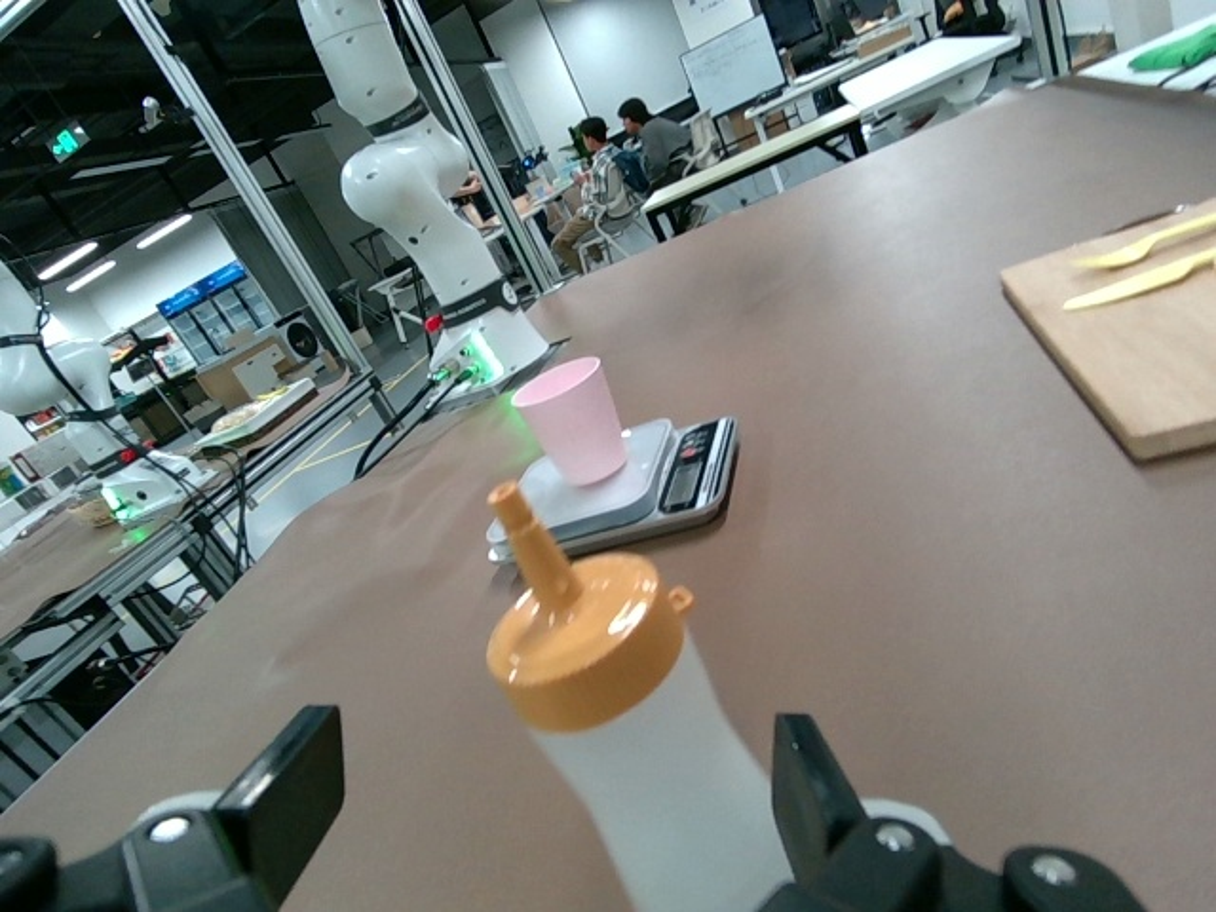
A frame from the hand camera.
Operator: Check whether the pink cup measures more than 6 in from side to side. True or false?
Robot: false
Operator: Could you tell me how long the pink cup is in the real world? Reply in plain English.
Robot: 4.0 in.
Operator: Camera distance of the scale near <673, 483>? Reply in plain English.
Robot: Roughly 22.5 in from the viewpoint.
